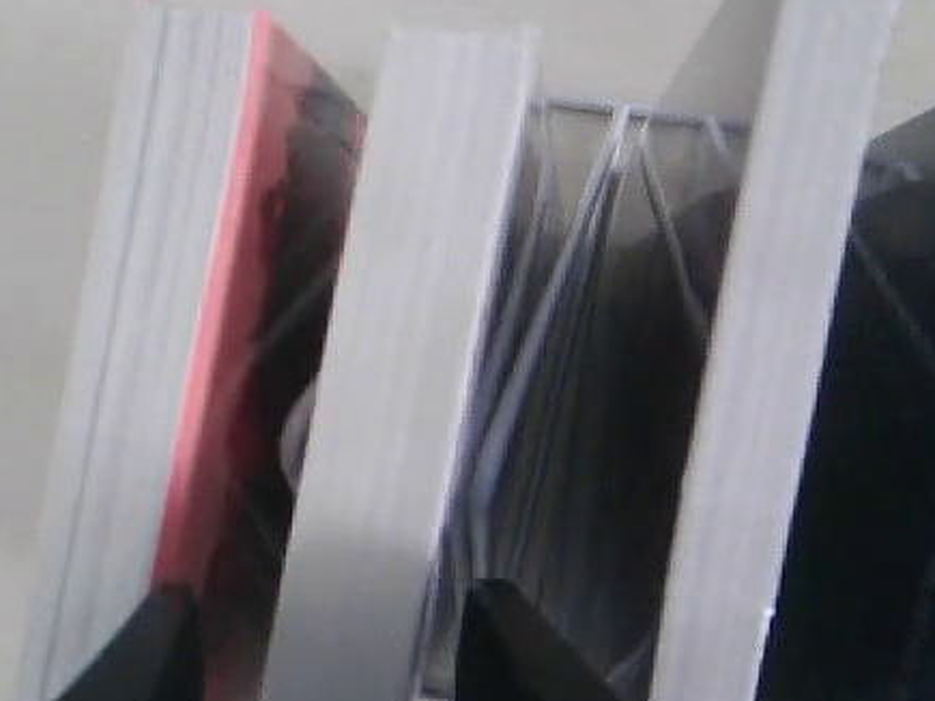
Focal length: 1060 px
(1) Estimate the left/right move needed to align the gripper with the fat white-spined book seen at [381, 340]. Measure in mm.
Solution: 6 mm to the right.
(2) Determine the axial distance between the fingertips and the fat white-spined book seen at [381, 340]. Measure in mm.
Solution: 14 mm.
